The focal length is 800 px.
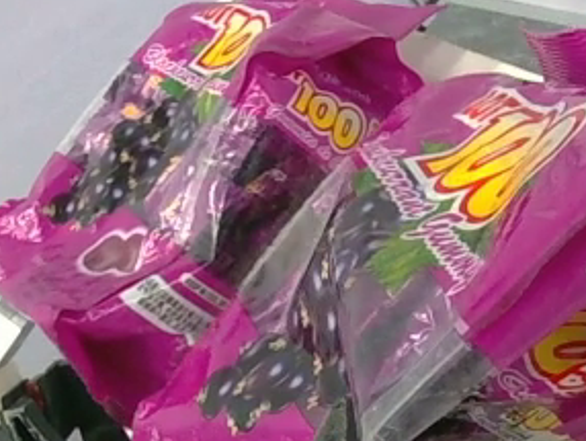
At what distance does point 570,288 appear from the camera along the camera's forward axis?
12.6 centimetres

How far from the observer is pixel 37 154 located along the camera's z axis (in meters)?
0.834

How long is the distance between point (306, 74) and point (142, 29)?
614mm

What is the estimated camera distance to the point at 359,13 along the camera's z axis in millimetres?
301

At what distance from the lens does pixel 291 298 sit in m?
0.196

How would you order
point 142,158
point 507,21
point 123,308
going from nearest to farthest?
point 123,308
point 142,158
point 507,21

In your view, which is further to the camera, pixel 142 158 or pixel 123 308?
pixel 142 158

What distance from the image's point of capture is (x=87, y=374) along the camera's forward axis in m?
0.267

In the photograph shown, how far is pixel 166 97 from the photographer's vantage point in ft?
1.093

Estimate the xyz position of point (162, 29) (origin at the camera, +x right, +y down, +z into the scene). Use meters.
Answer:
(-0.053, -0.079, 0.354)

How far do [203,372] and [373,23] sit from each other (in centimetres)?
14.0

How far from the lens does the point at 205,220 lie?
0.856ft

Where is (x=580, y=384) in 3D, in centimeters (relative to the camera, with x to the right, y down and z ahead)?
(5.1, 2.9, 13.6)

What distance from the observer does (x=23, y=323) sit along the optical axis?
1.691 ft

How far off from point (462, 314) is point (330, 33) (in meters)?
0.171

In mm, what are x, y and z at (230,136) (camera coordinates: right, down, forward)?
(-19, -26, 262)

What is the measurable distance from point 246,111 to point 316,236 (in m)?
0.078

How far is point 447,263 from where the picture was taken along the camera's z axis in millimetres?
134

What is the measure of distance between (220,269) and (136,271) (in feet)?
0.119

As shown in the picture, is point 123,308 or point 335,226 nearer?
point 335,226

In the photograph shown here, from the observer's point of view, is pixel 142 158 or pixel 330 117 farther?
pixel 142 158

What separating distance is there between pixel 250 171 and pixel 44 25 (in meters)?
0.605

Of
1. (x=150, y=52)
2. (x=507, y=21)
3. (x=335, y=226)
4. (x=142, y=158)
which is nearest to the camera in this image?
(x=335, y=226)
